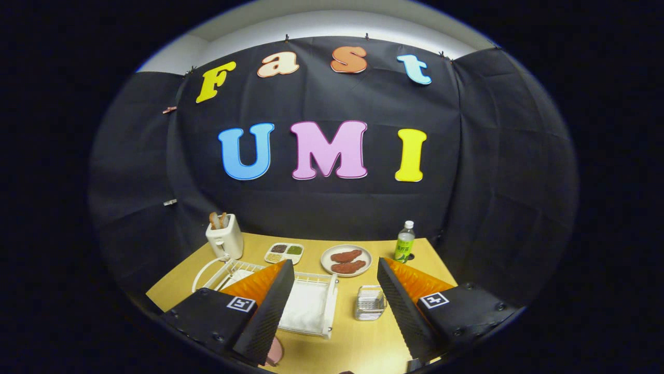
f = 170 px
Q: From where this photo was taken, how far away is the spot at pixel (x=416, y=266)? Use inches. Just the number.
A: 21.1
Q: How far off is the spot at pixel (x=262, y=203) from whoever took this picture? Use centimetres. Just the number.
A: 80.3
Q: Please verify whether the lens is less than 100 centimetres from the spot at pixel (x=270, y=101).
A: yes
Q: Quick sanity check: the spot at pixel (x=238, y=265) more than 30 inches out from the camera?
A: no
